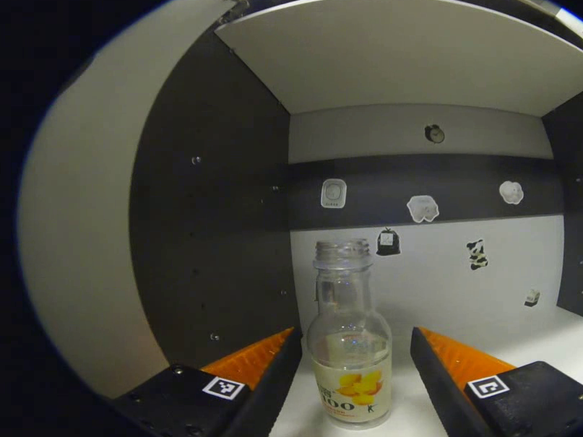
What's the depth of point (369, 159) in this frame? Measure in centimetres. roughly 32.5 cm
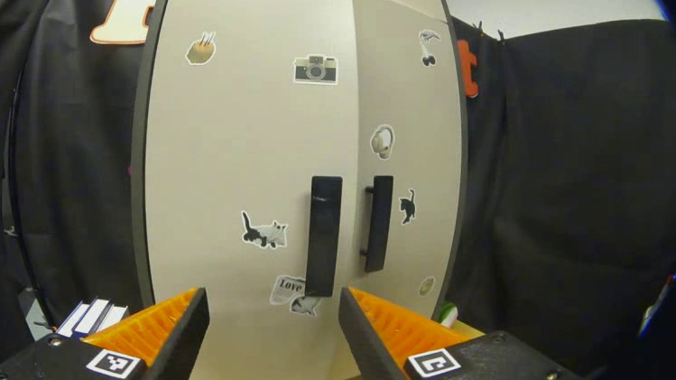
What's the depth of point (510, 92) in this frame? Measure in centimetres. roughly 107.8 cm
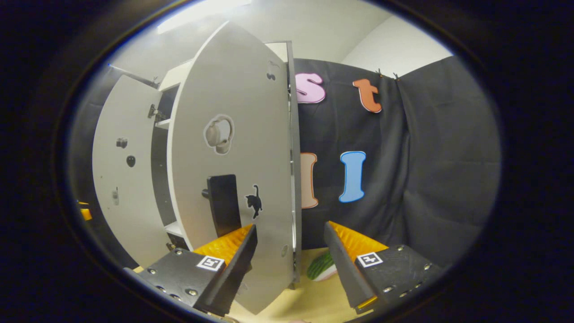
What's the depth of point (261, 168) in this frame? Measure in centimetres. roughly 22.9 cm
